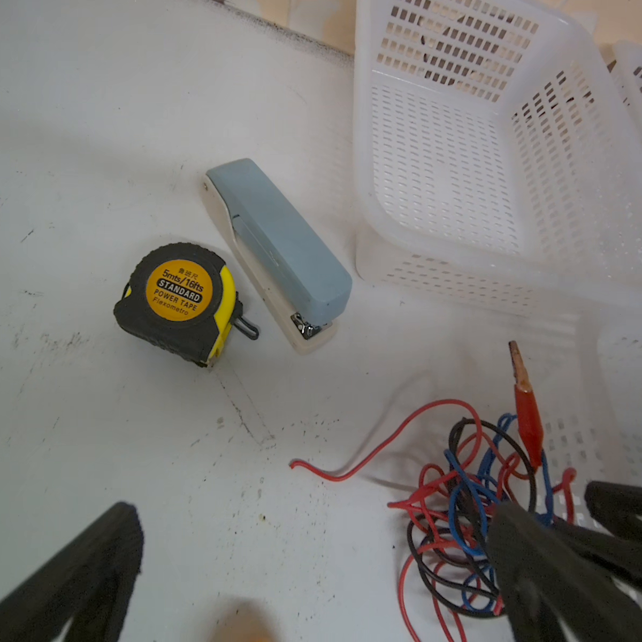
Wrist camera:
Would the tape measure sit on the left once the photo is rotated through 180 degrees? no
Laying a cloth over one half of the frame, left or right, which half leaves the tape measure covered? left
